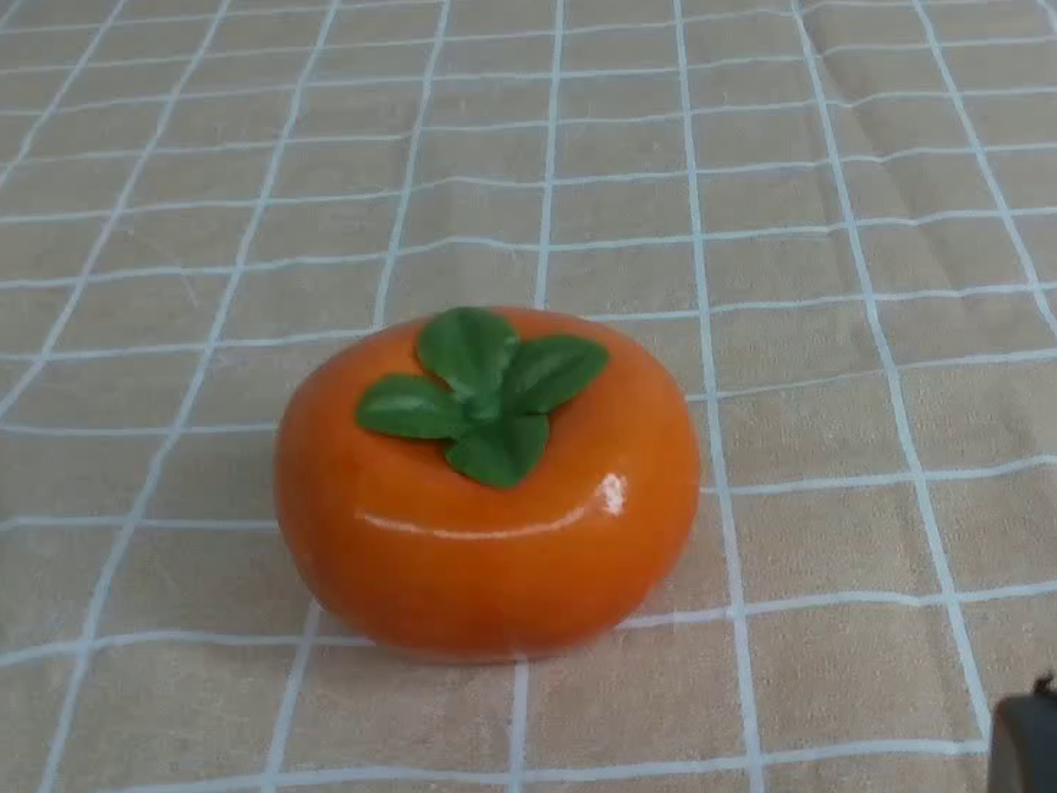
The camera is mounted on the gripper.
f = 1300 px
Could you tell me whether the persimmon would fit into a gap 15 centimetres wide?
yes
